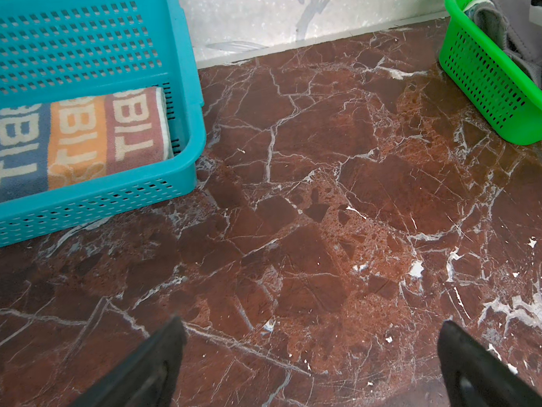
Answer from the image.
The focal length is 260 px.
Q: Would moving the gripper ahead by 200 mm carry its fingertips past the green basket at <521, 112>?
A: No
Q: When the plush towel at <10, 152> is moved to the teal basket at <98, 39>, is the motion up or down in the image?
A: Up
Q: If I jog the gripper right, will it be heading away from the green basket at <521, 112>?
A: No
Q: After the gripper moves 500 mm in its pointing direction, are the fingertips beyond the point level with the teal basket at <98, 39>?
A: Yes
